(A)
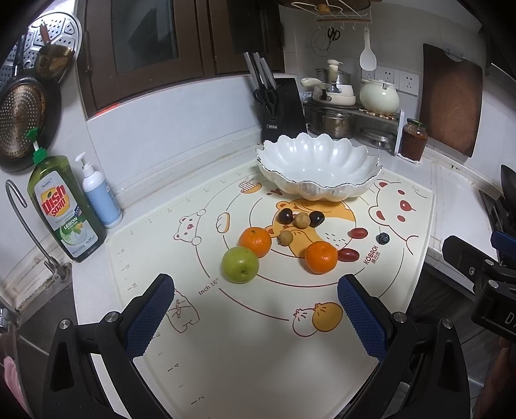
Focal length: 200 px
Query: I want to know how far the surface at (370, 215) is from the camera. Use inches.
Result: 13.3 inches.
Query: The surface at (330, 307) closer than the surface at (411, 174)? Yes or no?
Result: Yes.
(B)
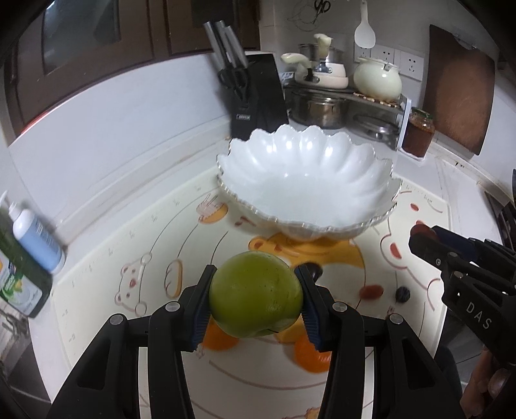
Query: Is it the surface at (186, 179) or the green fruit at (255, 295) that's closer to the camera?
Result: The green fruit at (255, 295).
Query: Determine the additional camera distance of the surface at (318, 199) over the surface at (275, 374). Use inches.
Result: 6.3 inches.
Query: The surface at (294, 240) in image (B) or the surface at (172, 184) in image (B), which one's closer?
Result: The surface at (294, 240) in image (B).
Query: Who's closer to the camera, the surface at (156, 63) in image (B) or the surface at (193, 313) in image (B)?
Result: The surface at (193, 313) in image (B).
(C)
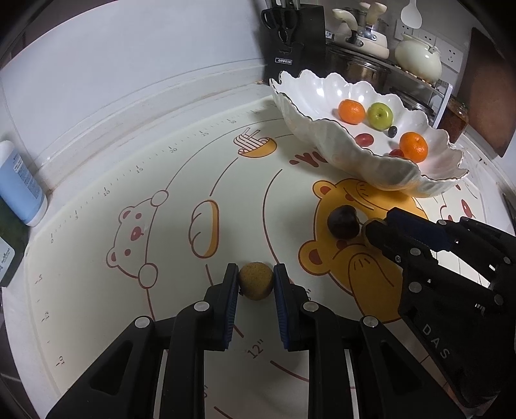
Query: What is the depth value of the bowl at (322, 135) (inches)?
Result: 5.7 inches.
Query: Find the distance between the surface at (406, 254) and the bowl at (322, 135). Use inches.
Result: 4.3 inches.
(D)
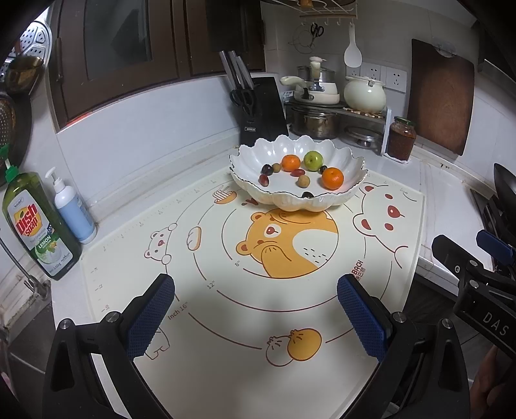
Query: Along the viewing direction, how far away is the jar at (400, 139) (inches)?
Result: 19.0 inches.
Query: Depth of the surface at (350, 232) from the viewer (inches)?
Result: 12.2 inches.
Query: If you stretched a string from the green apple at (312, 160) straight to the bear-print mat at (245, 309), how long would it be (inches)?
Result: 14.0 inches.
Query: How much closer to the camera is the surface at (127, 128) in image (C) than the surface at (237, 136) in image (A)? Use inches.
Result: 13.9 inches.
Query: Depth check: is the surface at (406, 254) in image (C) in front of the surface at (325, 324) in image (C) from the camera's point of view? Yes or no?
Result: No.
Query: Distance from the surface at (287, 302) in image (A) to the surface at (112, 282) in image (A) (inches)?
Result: 11.4 inches.
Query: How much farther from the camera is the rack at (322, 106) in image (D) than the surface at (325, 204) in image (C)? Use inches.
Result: 16.0 inches.
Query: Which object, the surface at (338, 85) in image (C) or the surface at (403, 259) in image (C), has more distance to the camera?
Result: The surface at (338, 85) in image (C).
